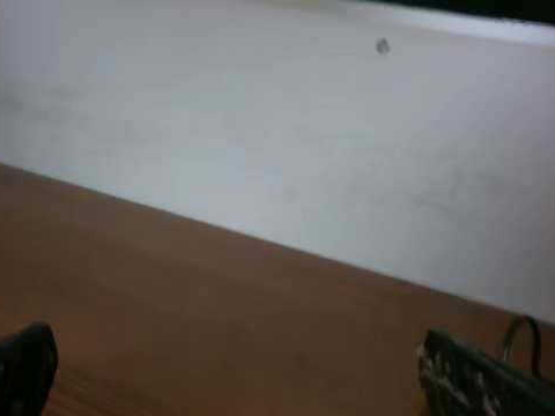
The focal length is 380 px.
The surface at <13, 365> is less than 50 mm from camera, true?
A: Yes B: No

B: No

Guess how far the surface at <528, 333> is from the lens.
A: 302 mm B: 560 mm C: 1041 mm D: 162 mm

B: 560 mm

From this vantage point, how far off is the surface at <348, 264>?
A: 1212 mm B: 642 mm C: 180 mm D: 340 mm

B: 642 mm

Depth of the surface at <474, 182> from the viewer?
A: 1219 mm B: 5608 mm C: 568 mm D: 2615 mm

C: 568 mm

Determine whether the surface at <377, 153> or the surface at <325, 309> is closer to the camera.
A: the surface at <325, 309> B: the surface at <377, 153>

A: the surface at <325, 309>

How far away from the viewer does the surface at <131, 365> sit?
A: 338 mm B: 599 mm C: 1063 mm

A: 338 mm

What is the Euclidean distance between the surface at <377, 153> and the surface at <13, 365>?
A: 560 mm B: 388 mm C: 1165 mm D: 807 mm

A: 560 mm

